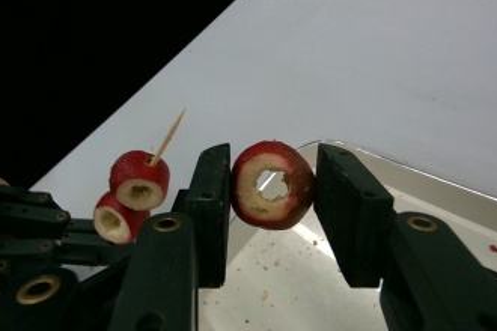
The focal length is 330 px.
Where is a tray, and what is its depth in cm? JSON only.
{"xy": [286, 291], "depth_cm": 18.3}
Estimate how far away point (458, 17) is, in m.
0.26
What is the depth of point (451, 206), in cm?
16.5
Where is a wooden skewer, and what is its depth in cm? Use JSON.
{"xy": [155, 160], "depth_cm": 16.3}
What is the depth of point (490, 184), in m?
0.17
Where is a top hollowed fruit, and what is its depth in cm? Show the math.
Pixel: (140, 179)
Endpoints: (114, 167), (166, 193)
Span in the image = √((166 - 114)² + (193 - 167)²) = 58 px
Physical span ≈ 2.9 cm
Distance from the camera = focal length · physical span / span in the image = 330 · 2.9 / 58 = 16.5 cm
